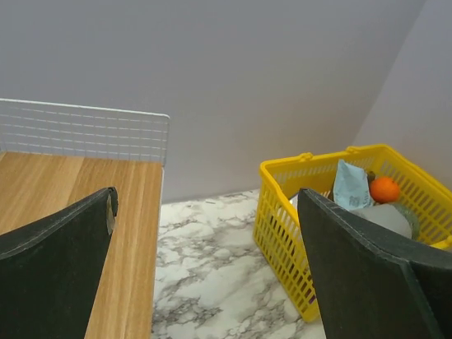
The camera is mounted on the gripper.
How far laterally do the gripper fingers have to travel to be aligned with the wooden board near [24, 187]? Left by 7.9 inches
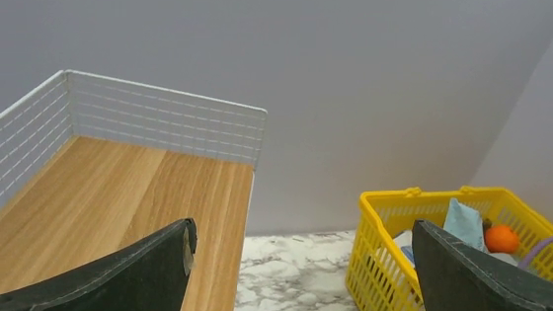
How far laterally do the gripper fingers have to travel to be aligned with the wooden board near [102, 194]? Left by 7.3 inches
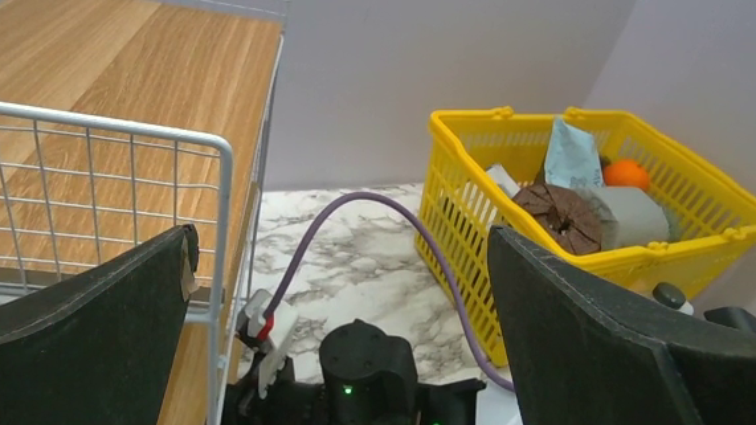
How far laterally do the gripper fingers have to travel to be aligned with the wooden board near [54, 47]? Left by 7.1 inches
